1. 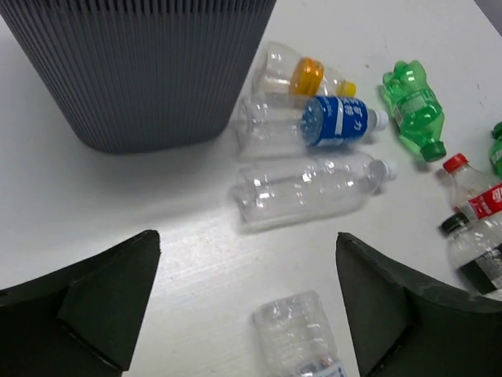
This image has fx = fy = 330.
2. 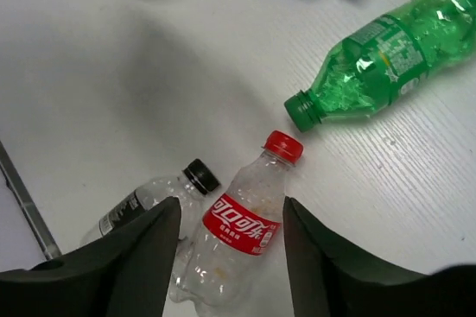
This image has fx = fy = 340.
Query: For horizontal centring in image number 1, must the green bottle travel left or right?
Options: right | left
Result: left
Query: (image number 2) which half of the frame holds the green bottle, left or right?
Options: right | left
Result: right
